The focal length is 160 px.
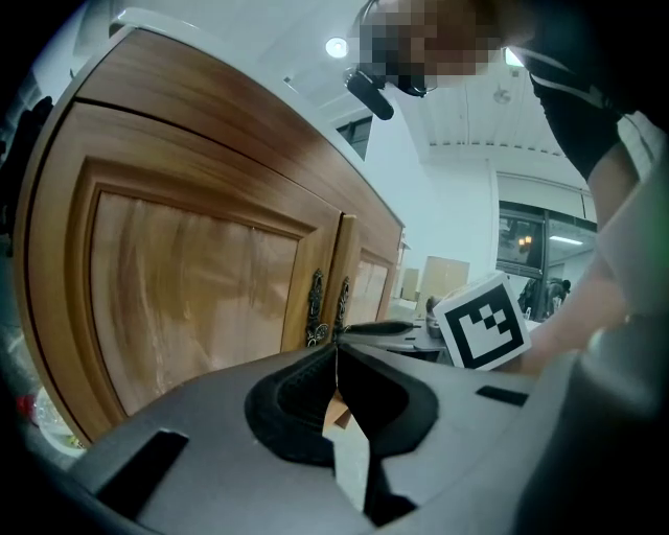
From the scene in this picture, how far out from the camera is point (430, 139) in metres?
1.938

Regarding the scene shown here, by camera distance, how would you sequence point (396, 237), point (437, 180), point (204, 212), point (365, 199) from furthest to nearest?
1. point (437, 180)
2. point (396, 237)
3. point (365, 199)
4. point (204, 212)

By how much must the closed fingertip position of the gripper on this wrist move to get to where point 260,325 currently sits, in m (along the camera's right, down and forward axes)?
(-0.081, 0.009, 0.034)

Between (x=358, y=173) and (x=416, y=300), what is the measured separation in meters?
2.292

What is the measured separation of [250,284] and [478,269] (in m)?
2.549

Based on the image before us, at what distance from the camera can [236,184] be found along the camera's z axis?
0.336 ft

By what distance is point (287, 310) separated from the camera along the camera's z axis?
6.51 inches

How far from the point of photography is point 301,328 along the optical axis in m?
0.181

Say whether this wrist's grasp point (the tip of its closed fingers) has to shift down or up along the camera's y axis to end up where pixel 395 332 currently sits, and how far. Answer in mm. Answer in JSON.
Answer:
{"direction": "down", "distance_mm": 33}

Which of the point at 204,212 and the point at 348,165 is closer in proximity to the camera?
the point at 204,212

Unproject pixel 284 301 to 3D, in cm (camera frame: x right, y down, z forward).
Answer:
(-5.2, 4.1, 16.2)

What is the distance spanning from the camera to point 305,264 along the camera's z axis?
0.567ft

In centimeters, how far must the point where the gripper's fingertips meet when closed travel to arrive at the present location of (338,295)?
9.0

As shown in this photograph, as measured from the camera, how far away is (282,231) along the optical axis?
147 millimetres

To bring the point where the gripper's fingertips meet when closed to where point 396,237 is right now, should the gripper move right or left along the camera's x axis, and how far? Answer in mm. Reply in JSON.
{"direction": "right", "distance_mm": 159}

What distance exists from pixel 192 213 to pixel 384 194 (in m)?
0.309

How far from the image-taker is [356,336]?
0.606 feet

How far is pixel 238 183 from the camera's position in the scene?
103 mm

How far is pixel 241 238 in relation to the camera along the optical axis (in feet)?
0.390

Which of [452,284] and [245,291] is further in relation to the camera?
[452,284]

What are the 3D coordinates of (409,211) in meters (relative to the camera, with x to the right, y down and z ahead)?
(1.227, -0.845, 2.341)

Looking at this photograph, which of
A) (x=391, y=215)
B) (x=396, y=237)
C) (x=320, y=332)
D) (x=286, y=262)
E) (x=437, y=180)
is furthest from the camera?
(x=437, y=180)

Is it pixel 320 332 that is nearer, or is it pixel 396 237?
pixel 320 332

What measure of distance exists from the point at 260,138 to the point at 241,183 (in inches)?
1.74

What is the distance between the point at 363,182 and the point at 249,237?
194 mm

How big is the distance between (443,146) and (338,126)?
11.453ft

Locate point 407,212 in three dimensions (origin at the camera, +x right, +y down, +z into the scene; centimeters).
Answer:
(119.8, -83.2, 236.1)
